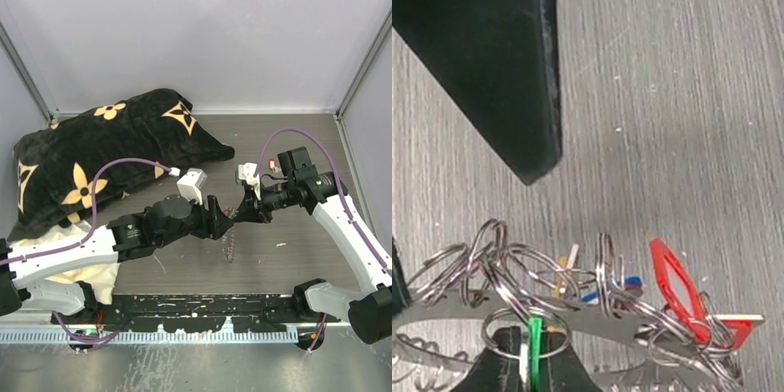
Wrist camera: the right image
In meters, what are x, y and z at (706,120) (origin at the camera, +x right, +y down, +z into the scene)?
(0.071, -0.045, 0.389)

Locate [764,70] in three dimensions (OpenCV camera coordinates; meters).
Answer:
(0.107, -0.075, 0.397)

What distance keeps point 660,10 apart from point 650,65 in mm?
39

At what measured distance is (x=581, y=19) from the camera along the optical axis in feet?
1.355

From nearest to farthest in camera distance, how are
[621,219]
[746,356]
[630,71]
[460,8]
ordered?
[460,8], [746,356], [621,219], [630,71]

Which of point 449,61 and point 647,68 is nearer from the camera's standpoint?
point 449,61

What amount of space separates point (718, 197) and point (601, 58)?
0.376ft

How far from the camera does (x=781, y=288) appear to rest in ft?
1.166

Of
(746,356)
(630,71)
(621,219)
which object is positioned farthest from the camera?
(630,71)

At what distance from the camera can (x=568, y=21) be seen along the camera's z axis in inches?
16.25

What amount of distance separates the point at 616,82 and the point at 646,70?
20 mm

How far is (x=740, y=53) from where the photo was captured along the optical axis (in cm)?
40.1

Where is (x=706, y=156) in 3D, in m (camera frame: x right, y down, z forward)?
(0.070, -0.022, 0.381)

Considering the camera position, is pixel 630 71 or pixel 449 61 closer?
pixel 449 61

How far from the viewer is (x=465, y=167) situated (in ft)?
1.266

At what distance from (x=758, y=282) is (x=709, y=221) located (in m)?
0.045

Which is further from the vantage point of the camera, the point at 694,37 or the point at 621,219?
the point at 694,37

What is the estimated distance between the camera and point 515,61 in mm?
136

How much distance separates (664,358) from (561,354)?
52 mm

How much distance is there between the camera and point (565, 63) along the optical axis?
404 mm

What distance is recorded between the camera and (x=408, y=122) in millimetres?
397

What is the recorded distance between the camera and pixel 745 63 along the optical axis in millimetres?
399

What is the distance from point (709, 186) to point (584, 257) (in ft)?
0.278
